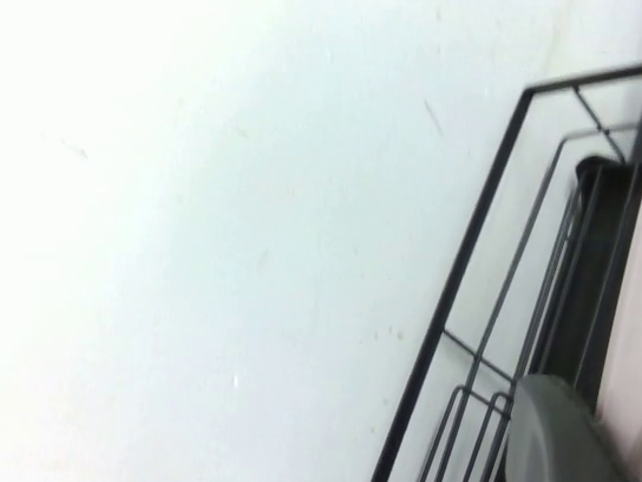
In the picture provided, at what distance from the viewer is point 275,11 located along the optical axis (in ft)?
1.286

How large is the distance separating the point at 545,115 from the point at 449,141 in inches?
5.05

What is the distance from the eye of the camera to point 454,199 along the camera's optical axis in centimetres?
49.0

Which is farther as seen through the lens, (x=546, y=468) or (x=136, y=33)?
(x=136, y=33)

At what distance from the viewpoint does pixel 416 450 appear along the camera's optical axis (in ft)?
1.587

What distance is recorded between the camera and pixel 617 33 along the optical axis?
622 millimetres

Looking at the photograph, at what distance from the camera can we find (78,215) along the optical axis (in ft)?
1.030

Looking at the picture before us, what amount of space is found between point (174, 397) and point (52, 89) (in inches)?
5.96

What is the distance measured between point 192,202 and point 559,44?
0.357 m

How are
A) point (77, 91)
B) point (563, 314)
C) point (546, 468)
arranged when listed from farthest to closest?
point (563, 314) → point (77, 91) → point (546, 468)

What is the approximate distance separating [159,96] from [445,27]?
22.1 cm

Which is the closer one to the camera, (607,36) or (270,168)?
(270,168)

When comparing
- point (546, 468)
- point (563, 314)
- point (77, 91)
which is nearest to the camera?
point (546, 468)

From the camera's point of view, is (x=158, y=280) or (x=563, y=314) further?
(x=563, y=314)

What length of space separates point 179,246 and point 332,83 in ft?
0.461

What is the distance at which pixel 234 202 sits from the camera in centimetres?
37.1

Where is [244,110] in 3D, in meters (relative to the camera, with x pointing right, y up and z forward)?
(-0.040, 0.069, 0.378)

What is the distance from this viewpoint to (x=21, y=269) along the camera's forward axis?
0.977ft

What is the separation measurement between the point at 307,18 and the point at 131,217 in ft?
0.526

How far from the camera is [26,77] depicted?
11.89 inches

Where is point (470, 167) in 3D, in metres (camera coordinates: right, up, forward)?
(0.104, 0.052, 0.501)

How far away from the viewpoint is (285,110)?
0.395m

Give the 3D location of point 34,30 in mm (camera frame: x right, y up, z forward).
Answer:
(-121, 89, 306)
